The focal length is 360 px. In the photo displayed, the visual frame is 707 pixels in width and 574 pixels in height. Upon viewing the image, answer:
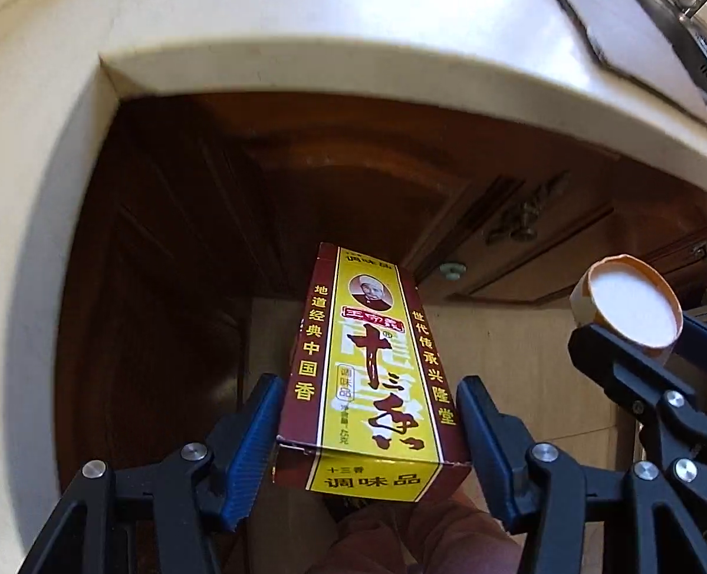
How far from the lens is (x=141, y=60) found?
0.142 metres

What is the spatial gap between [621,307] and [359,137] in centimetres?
18.0

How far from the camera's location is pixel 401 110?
19.1 centimetres

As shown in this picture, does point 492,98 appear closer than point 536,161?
Yes

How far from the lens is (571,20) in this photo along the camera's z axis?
0.590 ft

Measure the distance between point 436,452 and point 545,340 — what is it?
1.062 metres

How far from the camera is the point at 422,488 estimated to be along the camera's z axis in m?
0.094

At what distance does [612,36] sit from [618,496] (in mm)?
299

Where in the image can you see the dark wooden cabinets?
(194,244)

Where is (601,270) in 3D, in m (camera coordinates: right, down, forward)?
(0.093, -0.006, 0.114)

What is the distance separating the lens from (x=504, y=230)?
1.181 ft

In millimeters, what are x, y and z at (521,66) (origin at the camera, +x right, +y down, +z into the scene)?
(90, -121, 157)

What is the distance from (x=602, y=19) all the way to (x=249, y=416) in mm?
345

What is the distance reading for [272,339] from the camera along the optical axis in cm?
86.8

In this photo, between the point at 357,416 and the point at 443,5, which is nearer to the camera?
the point at 357,416

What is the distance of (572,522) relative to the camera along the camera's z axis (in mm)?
46

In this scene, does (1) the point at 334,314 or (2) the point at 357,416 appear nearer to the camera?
(2) the point at 357,416

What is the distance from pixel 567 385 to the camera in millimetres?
963
